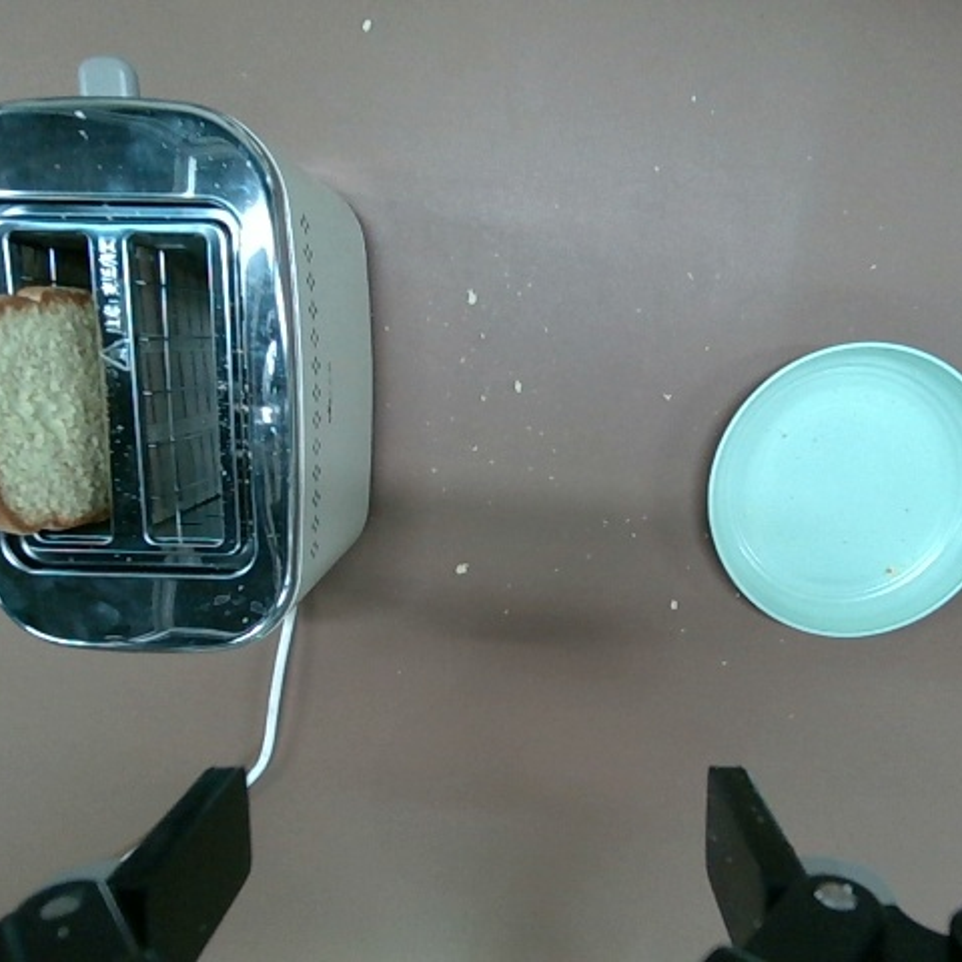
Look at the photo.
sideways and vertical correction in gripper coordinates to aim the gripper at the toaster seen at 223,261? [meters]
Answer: The gripper should go 0.121 meters to the left and 0.145 meters up.
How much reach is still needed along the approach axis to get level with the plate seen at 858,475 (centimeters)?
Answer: Approximately 36.2 centimeters.
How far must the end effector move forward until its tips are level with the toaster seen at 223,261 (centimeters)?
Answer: Around 17.9 centimeters forward.
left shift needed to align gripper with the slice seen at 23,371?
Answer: yep
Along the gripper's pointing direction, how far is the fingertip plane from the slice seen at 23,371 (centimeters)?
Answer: Estimated 16.1 centimeters.
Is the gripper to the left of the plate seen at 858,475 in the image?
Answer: yep
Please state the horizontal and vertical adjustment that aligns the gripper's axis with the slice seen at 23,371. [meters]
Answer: To center the slice seen at 23,371 on the tool axis, the gripper moves 0.198 meters to the left and 0.097 meters up.
